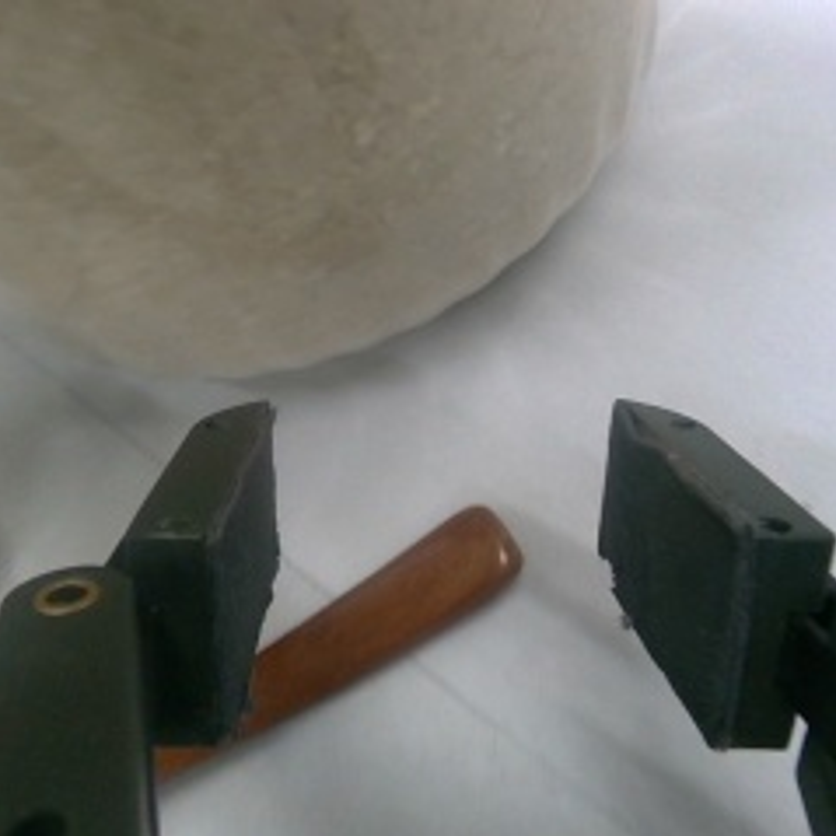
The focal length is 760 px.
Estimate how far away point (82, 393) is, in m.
0.19
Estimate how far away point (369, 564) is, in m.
0.15
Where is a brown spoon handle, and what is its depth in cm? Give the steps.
Position in the image: (452, 568)
Edge pixels: (347, 596), (389, 660)
Size in pixels = √((389 - 347)² + (660 - 596)²) = 77 px
Actual size ≈ 1.3 cm
Distance from the camera = focal length × actual size / size in pixels = 760 × 1.3 / 77 = 12.8 cm
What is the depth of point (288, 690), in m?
0.14
